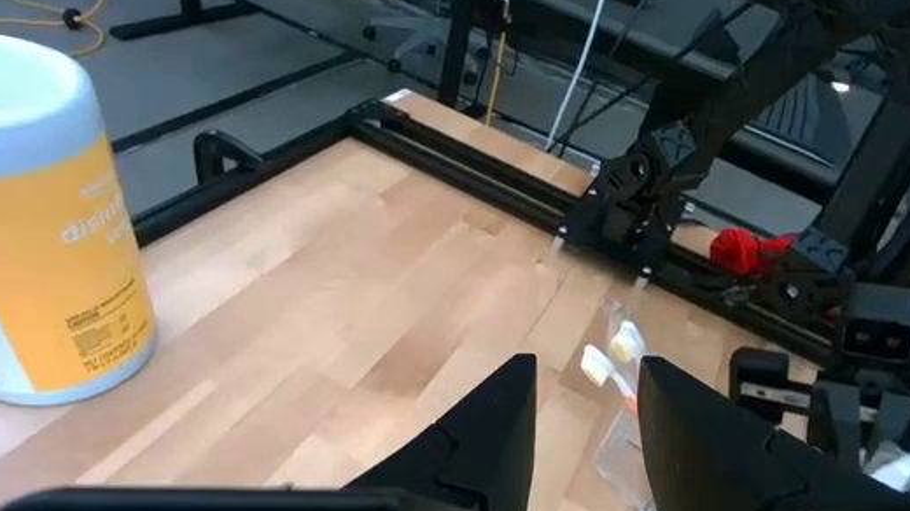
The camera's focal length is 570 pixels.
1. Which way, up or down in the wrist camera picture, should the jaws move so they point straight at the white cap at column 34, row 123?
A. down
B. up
B. up
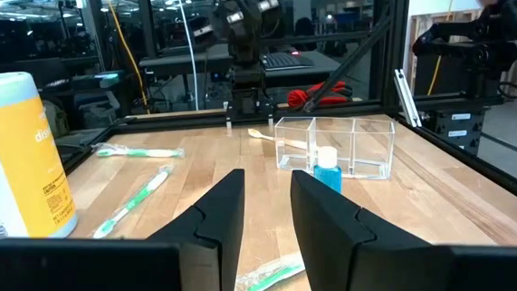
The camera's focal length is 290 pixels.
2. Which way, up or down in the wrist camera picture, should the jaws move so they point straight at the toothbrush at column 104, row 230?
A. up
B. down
B. down
